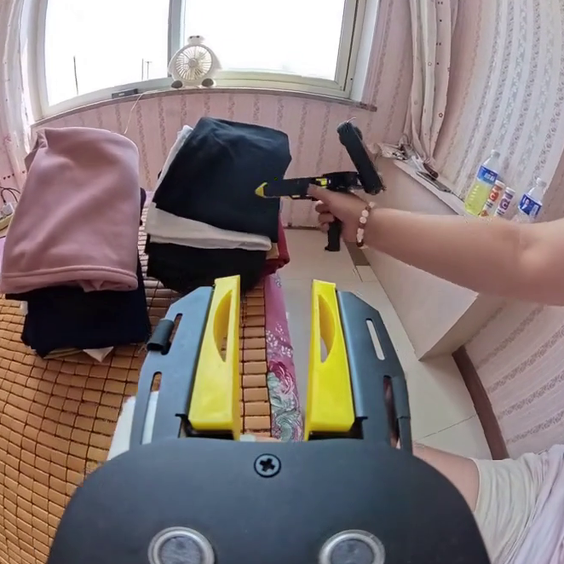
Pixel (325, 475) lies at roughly 45 millimeters from the camera.
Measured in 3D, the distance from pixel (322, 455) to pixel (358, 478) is 11 millimeters.
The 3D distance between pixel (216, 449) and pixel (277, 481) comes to 17 millimeters.
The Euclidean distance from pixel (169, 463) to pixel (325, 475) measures 37 millimeters.
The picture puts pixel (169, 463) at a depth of 45 millimeters.
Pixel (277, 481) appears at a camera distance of 44 millimeters.
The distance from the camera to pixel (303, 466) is 47 millimeters.
